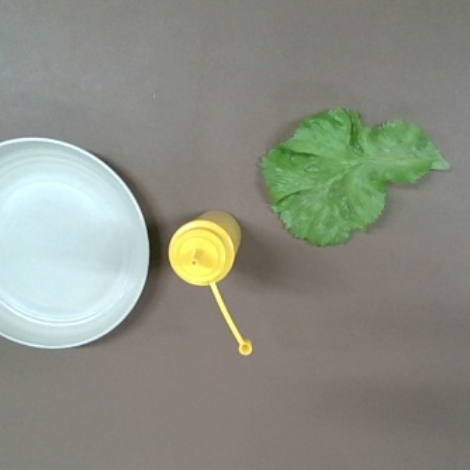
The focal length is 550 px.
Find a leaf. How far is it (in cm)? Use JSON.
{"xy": [329, 173], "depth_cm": 50.7}
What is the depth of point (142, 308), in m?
0.546
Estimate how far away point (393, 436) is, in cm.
58.0
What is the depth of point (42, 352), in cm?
55.7
